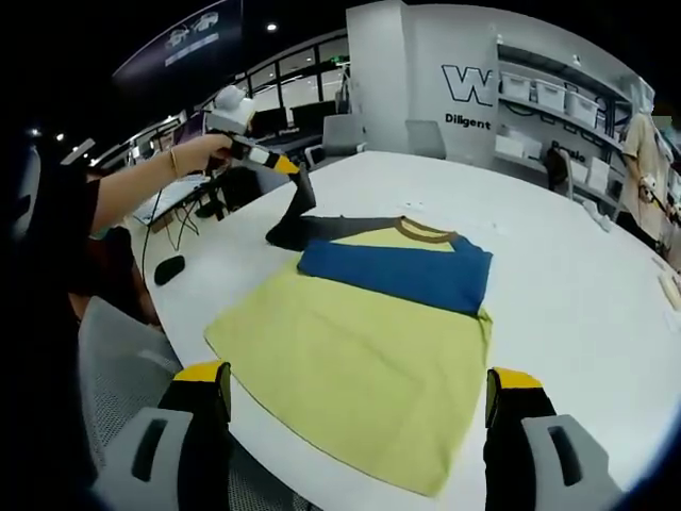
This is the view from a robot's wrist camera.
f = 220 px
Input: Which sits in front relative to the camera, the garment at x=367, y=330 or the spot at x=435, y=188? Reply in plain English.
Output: the garment at x=367, y=330
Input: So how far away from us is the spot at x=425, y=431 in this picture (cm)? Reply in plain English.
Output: The camera is 18 centimeters from the spot at x=425, y=431.
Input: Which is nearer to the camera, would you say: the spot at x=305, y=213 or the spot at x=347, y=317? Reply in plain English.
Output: The spot at x=347, y=317, it seems.
